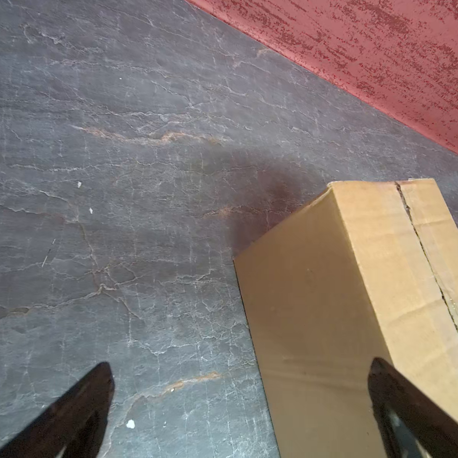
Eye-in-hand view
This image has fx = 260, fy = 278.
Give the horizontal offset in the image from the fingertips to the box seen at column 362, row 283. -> 2.9 inches to the right
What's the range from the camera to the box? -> Around 5.9 inches
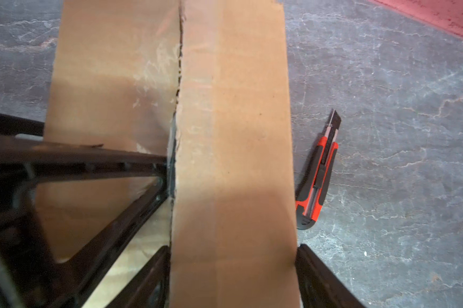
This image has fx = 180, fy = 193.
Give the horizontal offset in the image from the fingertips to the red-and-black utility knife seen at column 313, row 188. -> 4.9 inches to the right
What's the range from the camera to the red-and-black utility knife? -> Around 10.5 inches
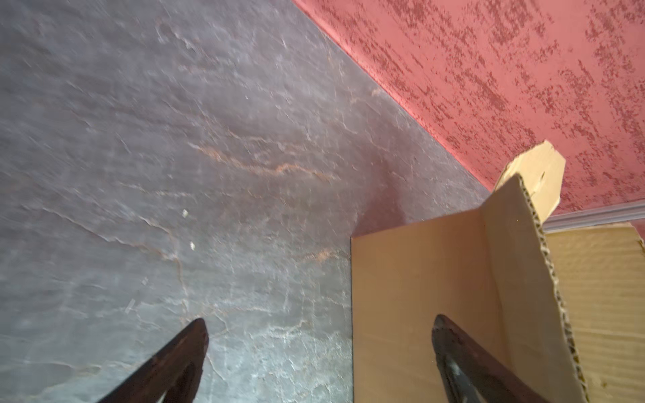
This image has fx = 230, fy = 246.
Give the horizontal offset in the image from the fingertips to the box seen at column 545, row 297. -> 4.6 inches to the right
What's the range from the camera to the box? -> Around 4.6 inches
